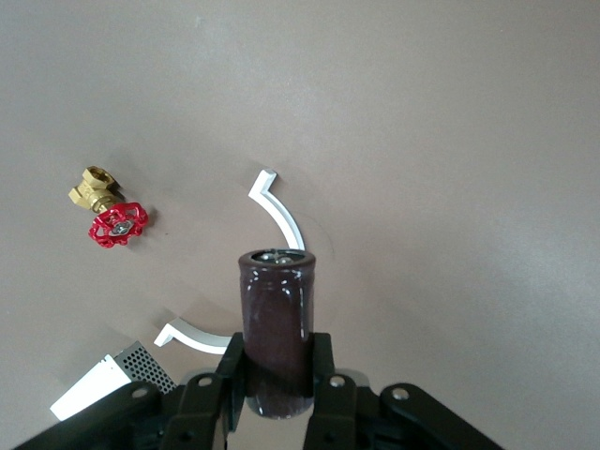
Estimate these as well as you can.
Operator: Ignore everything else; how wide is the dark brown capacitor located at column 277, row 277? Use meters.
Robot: roughly 0.026m
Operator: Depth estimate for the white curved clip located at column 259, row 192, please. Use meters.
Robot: roughly 0.305m
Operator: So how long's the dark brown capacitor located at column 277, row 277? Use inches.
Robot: roughly 2.5in
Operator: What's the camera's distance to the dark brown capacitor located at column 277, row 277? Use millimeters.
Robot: roughly 128mm
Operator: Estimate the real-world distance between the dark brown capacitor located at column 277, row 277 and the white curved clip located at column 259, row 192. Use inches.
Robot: roughly 7.3in
